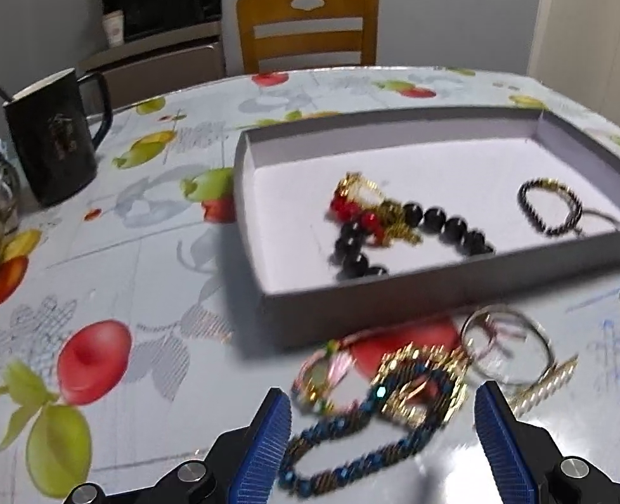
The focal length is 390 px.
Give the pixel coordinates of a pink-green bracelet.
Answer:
(321,379)

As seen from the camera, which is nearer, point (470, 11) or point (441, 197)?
point (441, 197)

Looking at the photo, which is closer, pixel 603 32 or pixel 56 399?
pixel 56 399

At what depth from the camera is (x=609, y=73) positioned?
1.568 meters

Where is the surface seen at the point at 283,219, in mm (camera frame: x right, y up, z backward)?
(-18, 22, -257)

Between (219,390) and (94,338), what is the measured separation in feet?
0.293

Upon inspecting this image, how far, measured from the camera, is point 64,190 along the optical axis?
0.326 metres

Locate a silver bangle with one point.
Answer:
(504, 347)

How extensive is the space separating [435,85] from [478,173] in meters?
0.283

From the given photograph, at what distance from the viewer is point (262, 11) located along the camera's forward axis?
0.978 meters

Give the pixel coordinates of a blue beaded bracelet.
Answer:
[340,455]

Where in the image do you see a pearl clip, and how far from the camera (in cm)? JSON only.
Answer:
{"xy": [549, 379], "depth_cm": 14.7}

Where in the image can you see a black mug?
(54, 138)

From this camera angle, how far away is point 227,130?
400 millimetres

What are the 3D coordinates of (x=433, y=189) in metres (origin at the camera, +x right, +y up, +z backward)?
(0.088, 0.047, -0.272)

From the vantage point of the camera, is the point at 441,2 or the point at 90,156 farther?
the point at 441,2

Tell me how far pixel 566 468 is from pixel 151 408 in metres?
0.163

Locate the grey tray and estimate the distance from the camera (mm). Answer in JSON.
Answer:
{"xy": [447, 284], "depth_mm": 168}

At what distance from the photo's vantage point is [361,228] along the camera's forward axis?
22.2cm

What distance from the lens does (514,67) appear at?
1.415 metres

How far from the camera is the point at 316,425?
14.2 centimetres

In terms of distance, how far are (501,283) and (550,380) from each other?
0.181 feet

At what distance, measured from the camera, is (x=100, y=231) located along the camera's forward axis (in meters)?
0.276
